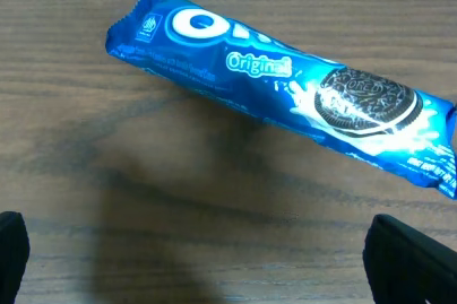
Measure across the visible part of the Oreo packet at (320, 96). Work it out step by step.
Actual span ≈ 17.1 cm
Endpoints: (129, 14), (454, 153)
Span in pixels = √((454 − 129)² + (153 − 14)²) = 353 px
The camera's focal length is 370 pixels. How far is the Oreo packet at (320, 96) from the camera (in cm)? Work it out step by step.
Distance = focal length × actual span ÷ span in pixels = 370 × 17.1 ÷ 353 = 17.9 cm
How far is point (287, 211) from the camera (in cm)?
19.1
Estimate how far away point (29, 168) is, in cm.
20.2
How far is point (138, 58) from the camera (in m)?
0.194
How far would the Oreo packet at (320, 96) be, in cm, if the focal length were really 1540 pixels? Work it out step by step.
Distance = focal length × actual span ÷ span in pixels = 1540 × 17.1 ÷ 353 = 74.6 cm
